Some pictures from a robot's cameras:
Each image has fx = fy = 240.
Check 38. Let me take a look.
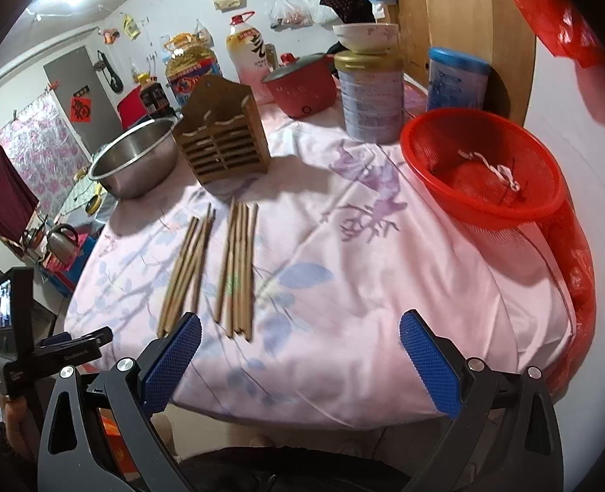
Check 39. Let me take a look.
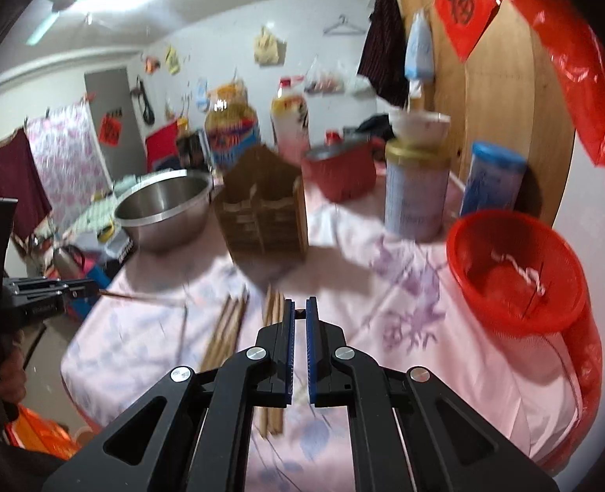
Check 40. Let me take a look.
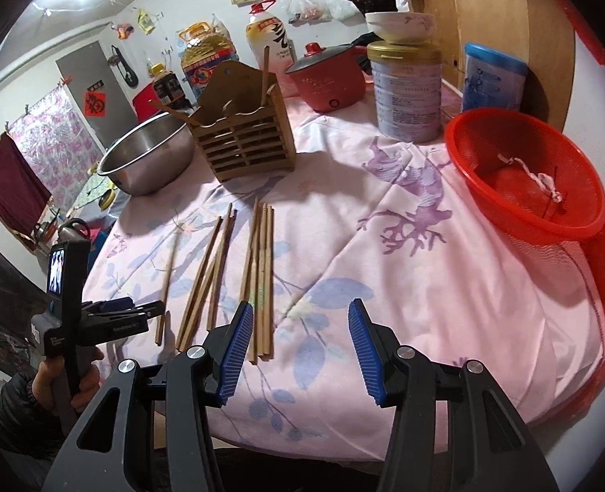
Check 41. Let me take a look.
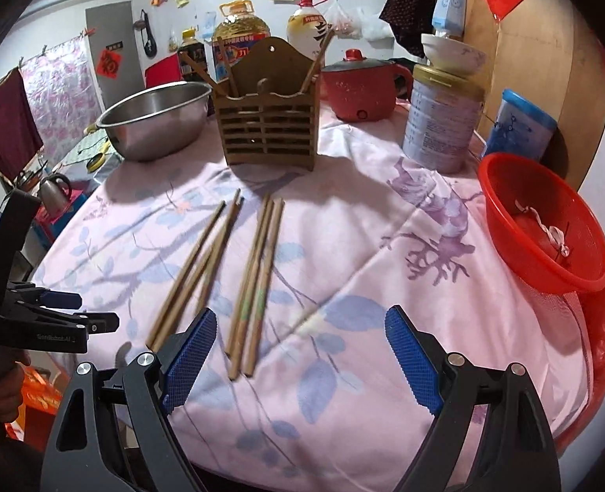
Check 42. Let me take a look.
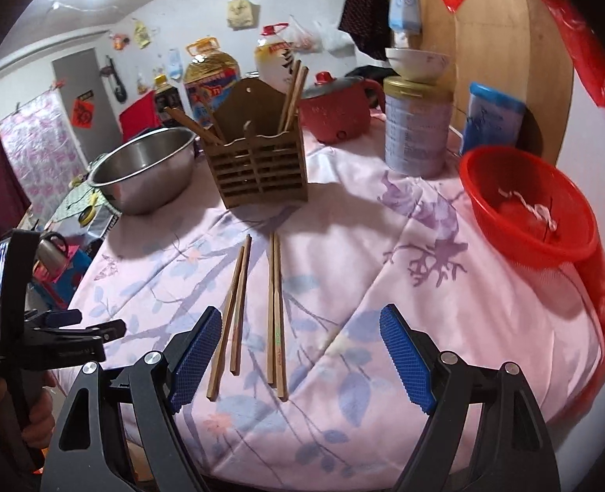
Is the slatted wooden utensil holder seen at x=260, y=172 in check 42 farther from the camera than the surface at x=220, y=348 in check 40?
Yes
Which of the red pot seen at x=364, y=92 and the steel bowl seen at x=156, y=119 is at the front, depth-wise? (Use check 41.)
steel bowl
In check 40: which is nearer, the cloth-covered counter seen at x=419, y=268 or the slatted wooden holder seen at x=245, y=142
cloth-covered counter
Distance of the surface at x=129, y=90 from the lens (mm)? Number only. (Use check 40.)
2004
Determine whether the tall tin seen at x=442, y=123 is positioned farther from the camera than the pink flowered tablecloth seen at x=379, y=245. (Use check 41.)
Yes
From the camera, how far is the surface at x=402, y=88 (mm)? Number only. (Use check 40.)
295
